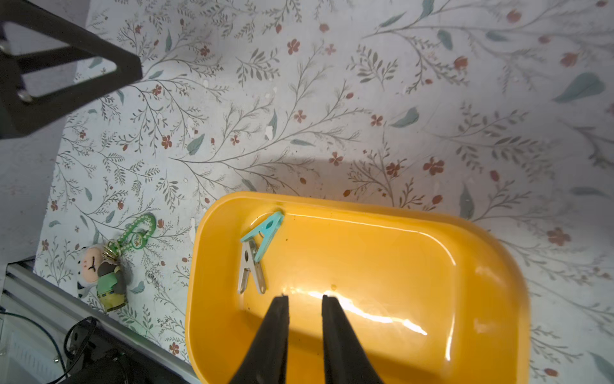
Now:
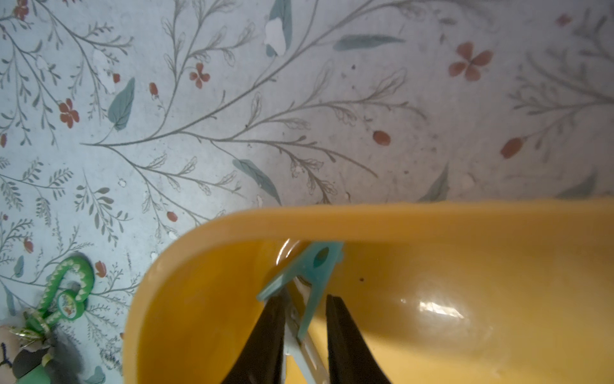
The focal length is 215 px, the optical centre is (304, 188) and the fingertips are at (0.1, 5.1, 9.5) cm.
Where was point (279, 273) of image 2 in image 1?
[251, 229]
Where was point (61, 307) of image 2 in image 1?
[133, 241]
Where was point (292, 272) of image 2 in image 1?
[257, 230]
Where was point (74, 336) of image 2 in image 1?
[131, 261]
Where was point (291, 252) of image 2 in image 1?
[258, 220]
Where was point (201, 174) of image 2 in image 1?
[226, 182]
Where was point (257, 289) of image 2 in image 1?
[240, 237]
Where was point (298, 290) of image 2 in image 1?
[258, 239]
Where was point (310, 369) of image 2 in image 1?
[257, 277]
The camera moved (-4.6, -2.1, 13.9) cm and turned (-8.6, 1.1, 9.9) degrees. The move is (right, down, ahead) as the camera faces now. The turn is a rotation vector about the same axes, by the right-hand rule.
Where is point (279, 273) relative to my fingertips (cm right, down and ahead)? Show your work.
In image 1: (251, 229)
Lens distortion: small
Without the rotation = (251, 229) rotated by (8.6, -1.1, -9.9) degrees = (253, 205)
Disparity in y = 205 - 273 = -68 px
Pixels from centre = 205 - 188 = 17 px
Depth = (focal length · move down - pixels from centre · move ahead) / disparity = (215 · (-2.1) - 17 · 13.9) / (-68) = (-451.5 - 236.3) / (-68) = -687.8 / (-68) = 10.1 cm
Right of the camera ≈ -1.1 cm
Down from the camera ≈ 3.7 cm
Offset = (right, down, depth) - fingertips = (-1.1, 3.7, 10.1) - (0.1, 5.1, 9.5) = (-1.2, -1.4, 0.6) cm
Between the fingers? maybe
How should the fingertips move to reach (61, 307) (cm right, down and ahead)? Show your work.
In image 1: (133, 241)
Lens distortion: small
Without the rotation = (133, 241) rotated by (8.6, -1.1, -9.9) degrees = (141, 237)
Disparity in x = 141 - 61 = 80 px
Pixels from centre = 141 - 304 = -163 px
Depth = (focal length · move right - pixels from centre · move ahead) / disparity = (215 · (-4.6) - (-163) · 13.9) / 80 = (-989 - (-2265.7)) / 80 = 1276.7 / 80 = 16.0 cm
Right of the camera ≈ -18.1 cm
Down from the camera ≈ 8.3 cm
Offset = (right, down, depth) - fingertips = (-18.1, 8.3, 16.0) - (0.1, 5.1, 9.5) = (-18.2, 3.2, 6.5) cm
Between the fingers? no
